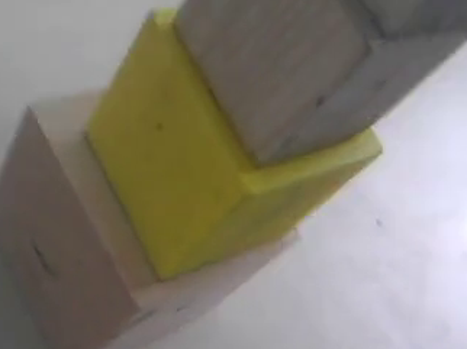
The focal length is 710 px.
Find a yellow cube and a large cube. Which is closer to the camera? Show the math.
Yellow cube: pixel (202, 204), depth ≈ 20.6 cm
Large cube: pixel (99, 301), depth ≈ 24.2 cm
Comparison: 20.6 < 24.2
Closer to the camera: yellow cube
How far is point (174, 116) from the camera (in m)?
0.206
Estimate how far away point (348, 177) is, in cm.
22.1
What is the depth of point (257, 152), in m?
0.190
